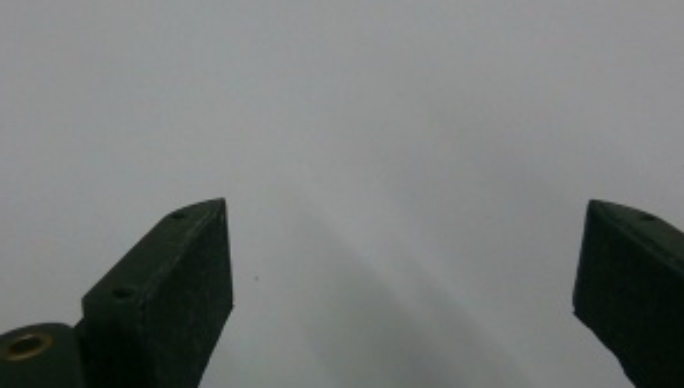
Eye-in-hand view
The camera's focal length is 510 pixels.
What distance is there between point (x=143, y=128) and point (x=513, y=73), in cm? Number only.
13.0
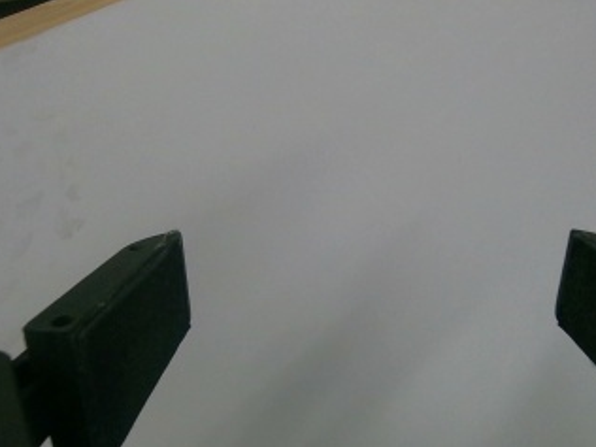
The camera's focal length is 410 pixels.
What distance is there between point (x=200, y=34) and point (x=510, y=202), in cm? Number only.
23.1
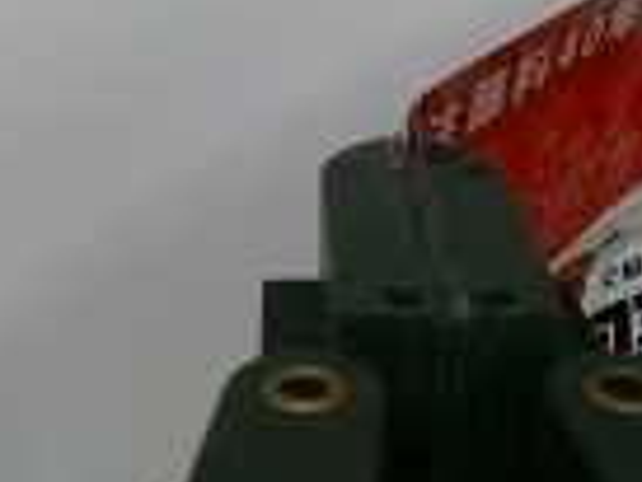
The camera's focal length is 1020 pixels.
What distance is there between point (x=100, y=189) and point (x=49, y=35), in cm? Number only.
5.5
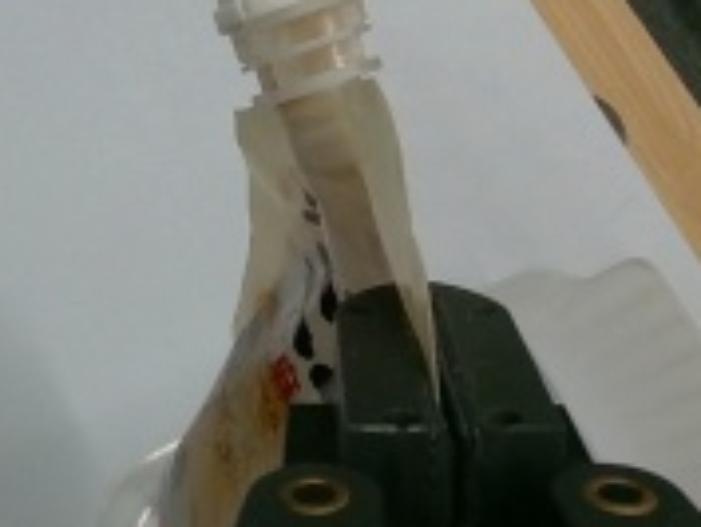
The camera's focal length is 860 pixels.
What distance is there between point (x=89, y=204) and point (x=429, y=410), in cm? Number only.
32.5
